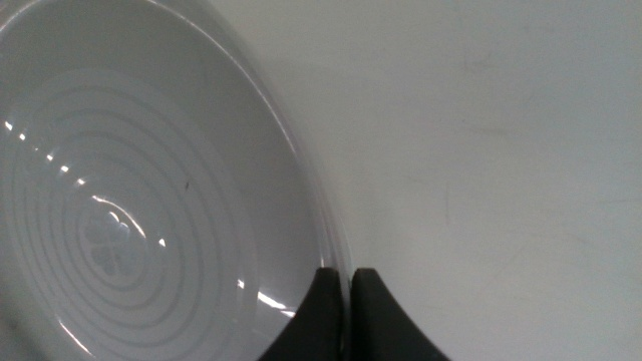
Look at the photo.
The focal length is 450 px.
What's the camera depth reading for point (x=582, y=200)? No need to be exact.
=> Judging by eye, point (x=582, y=200) is 0.20 meters from the camera.
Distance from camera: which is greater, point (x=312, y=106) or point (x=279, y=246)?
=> Depth comparison of point (x=312, y=106) and point (x=279, y=246): the farther is point (x=312, y=106).
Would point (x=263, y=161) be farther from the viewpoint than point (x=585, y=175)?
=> no
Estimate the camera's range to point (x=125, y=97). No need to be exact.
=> From the viewpoint of this photo, point (x=125, y=97) is 0.15 meters away.
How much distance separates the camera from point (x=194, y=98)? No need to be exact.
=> From the viewpoint of this photo, point (x=194, y=98) is 0.14 meters away.
